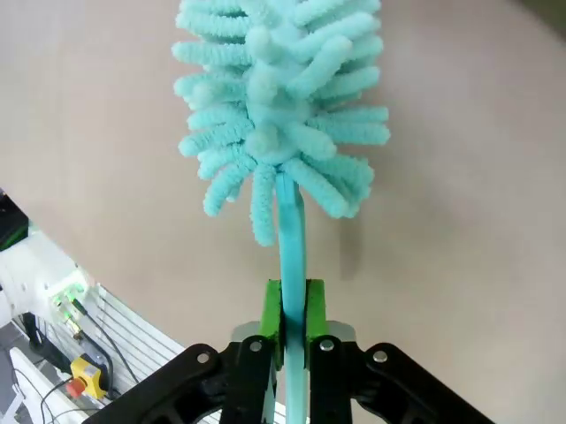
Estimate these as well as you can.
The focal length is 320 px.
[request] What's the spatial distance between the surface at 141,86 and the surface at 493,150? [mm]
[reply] 285mm
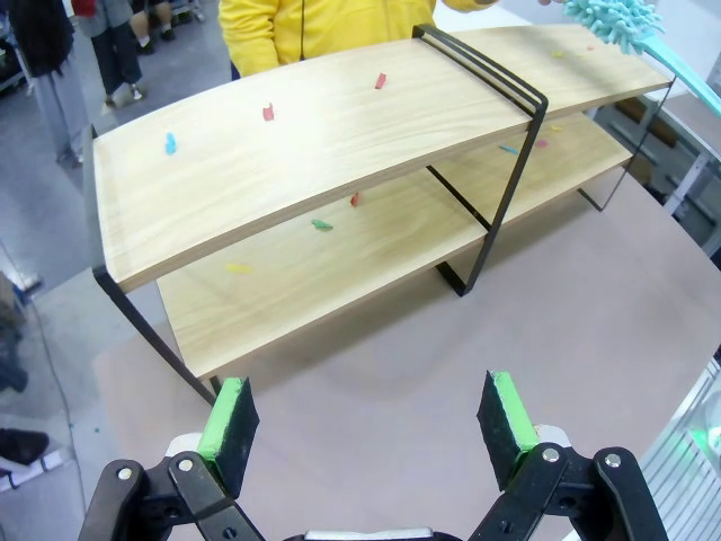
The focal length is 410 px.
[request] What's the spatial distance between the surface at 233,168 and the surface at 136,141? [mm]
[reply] 127mm
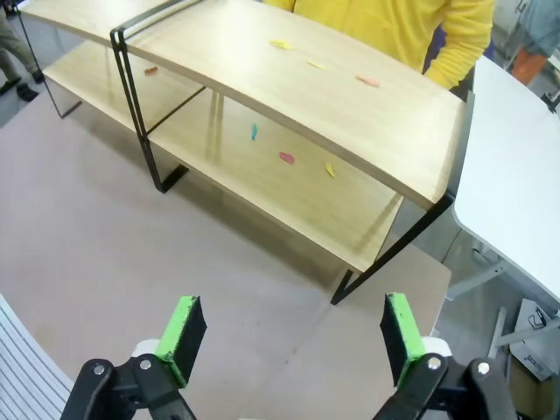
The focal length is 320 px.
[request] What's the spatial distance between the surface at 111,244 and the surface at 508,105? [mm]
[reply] 1446mm
